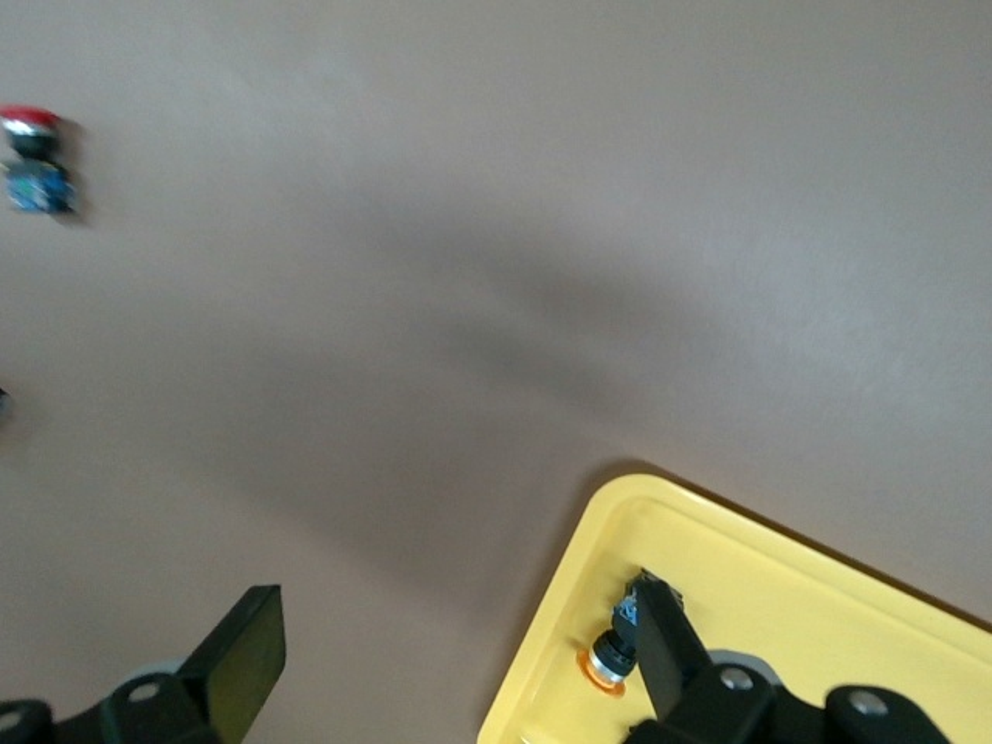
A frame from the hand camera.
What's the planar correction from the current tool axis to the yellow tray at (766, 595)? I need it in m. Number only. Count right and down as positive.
+0.186, +0.110
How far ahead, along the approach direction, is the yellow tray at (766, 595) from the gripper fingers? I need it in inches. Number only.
8.3
